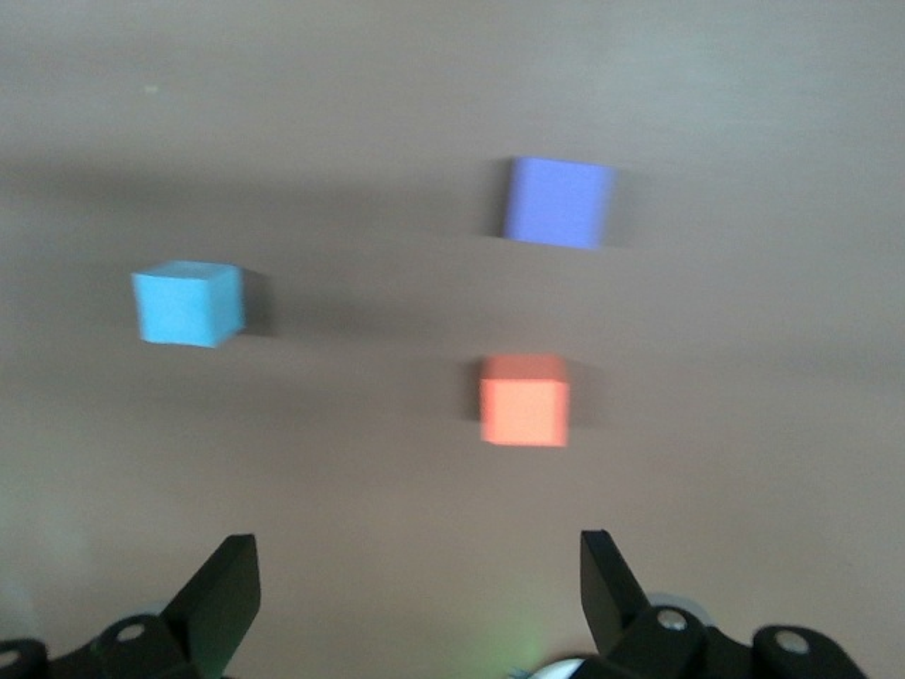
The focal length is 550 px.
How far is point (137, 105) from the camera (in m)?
0.463
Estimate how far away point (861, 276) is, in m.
0.463
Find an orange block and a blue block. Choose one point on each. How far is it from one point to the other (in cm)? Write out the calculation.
Orange block: at (523, 385), depth ≈ 46.5 cm
Blue block: at (190, 300), depth ≈ 46.2 cm
Offset across the image ≈ 29.2 cm
Depth offset = 46.5 − 46.2 = 0.3 cm
Straight-line distance = √(offset across the image² + depth offset²) = √(29.2² + 0.3²) = 29.2 cm
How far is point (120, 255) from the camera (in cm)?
51.6
